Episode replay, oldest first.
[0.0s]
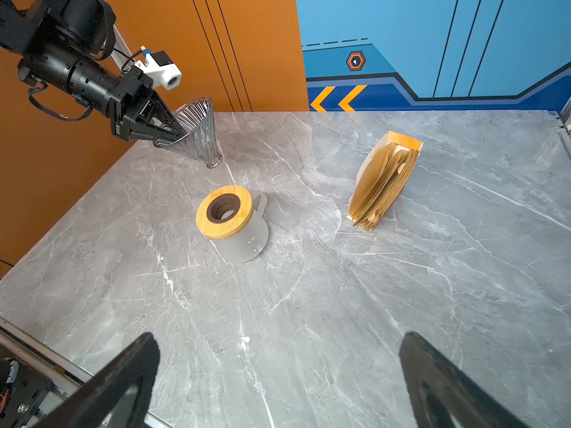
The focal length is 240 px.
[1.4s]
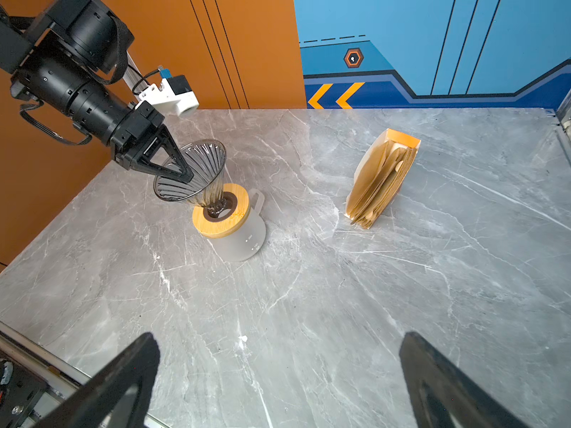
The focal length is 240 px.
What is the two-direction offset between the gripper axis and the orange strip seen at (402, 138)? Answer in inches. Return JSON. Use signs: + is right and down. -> {"right_in": 7.8, "down_in": -0.2}
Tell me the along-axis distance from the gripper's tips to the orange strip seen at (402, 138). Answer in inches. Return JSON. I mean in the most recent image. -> {"estimate_in": 12.9}
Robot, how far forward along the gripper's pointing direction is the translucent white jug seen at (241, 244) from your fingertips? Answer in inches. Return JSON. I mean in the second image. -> {"estimate_in": 10.8}
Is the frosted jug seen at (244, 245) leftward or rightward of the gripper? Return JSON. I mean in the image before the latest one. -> {"estimate": "left"}
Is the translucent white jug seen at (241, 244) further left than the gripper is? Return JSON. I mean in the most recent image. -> {"estimate": true}
